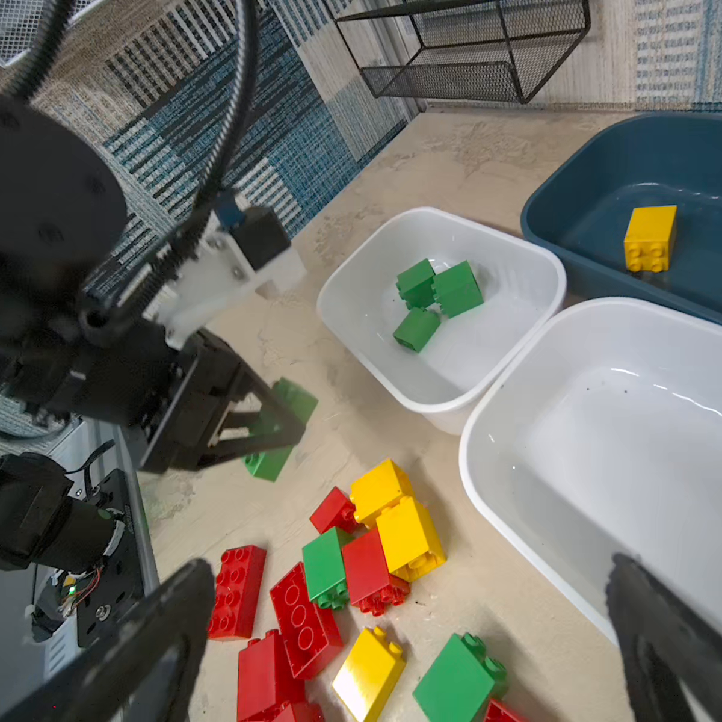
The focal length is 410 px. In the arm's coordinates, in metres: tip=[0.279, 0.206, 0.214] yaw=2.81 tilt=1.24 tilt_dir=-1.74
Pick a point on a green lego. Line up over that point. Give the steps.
Green lego: at (464, 678)
Going straight down, the gripper lands at: (557, 678)
Offset right in the picture ≈ -0.046 m
Offset up in the picture ≈ -0.001 m
Picture right, in the arm's axes = (cos(yaw), sin(yaw)) = (cos(2.81), sin(2.81)) = (-0.946, 0.326)
Picture up, in the arm's axes = (-sin(yaw), cos(yaw)) = (-0.326, -0.946)
Move = offset right · picture right + offset up · picture up = -0.046 · (-0.946, 0.326) + (-0.001) · (-0.326, -0.946) = (0.044, -0.014) m
Goal = tip + move = (0.279, 0.206) + (0.044, -0.014) = (0.323, 0.192) m
Distance to move = √(0.044² + (-0.014)²) = 0.046 m
Lined up already (within 0.02 m)? 0.046 ≥ 0.02, so no
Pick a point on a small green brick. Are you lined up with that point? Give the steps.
Small green brick: at (323, 565)
Going straight down, the gripper lands at: (557, 678)
Offset right in the picture ≈ -0.148 m
Offset up in the picture ≈ 0.067 m
Picture right, in the arm's axes = (cos(yaw), sin(yaw)) = (cos(2.81), sin(2.81)) = (-0.946, 0.326)
Picture up, in the arm's axes = (-sin(yaw), cos(yaw)) = (-0.326, -0.946)
Move = offset right · picture right + offset up · picture up = -0.148 · (-0.946, 0.326) + 0.067 · (-0.326, -0.946) = (0.118, -0.112) m
Goal = tip + move = (0.279, 0.206) + (0.118, -0.112) = (0.397, 0.094) m
Distance to move = √(0.118² + (-0.112)²) = 0.163 m
Lined up (within 0.02 m)? 0.163 ≥ 0.02, so no
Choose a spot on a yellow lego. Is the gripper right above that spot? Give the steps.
Yellow lego: at (372, 668)
Going straight down, the gripper lands at: (557, 678)
Offset right in the picture ≈ -0.114 m
Offset up in the picture ≈ 0.008 m
Picture right, in the arm's axes = (cos(yaw), sin(yaw)) = (cos(2.81), sin(2.81)) = (-0.946, 0.326)
Picture up, in the arm's axes = (-sin(yaw), cos(yaw)) = (-0.326, -0.946)
Move = offset right · picture right + offset up · picture up = -0.114 · (-0.946, 0.326) + 0.008 · (-0.326, -0.946) = (0.105, -0.045) m
Goal = tip + move = (0.279, 0.206) + (0.105, -0.045) = (0.384, 0.161) m
Distance to move = √(0.105² + (-0.045)²) = 0.114 m
Lined up (within 0.02 m)? 0.114 ≥ 0.02, so no
